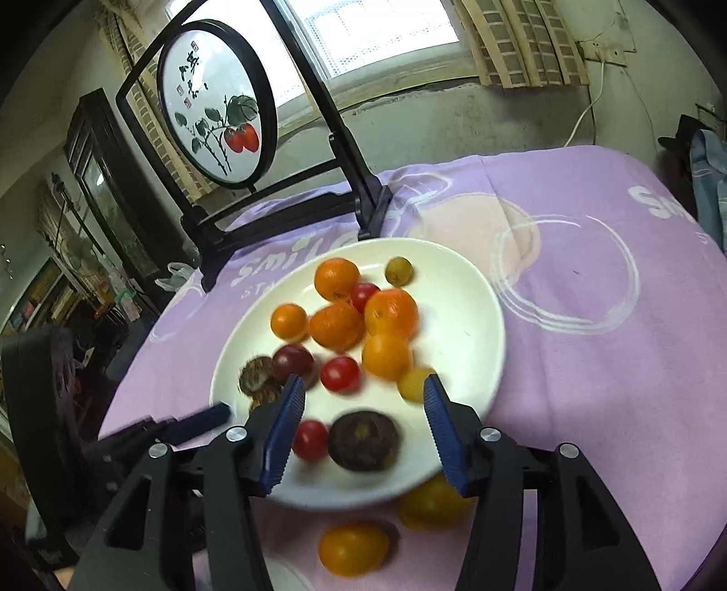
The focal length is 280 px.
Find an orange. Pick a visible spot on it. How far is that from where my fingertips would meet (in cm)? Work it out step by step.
Where the fingertips would meet: at (367, 386), depth ~ 12.9 cm
Orange: at (336, 276), depth ~ 25.8 cm
Forward = object depth - fingertip depth = 25.8 - 12.9 = 12.9 cm
Right of the fingertips ~ -2.7 cm
Down from the fingertips ~ -6.7 cm
Total distance = sqrt(forward**2 + right**2 + down**2) = sqrt(12.9**2 + (-2.7)**2 + (-6.7)**2) = 14.8 cm
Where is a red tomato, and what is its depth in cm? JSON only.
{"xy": [311, 436], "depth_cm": 16.9}
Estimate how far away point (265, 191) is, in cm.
37.9
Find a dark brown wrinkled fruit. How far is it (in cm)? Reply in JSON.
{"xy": [364, 440], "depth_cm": 15.1}
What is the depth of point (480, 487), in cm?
6.3
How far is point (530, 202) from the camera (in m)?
0.264
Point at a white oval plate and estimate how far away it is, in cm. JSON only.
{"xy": [460, 337], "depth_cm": 20.1}
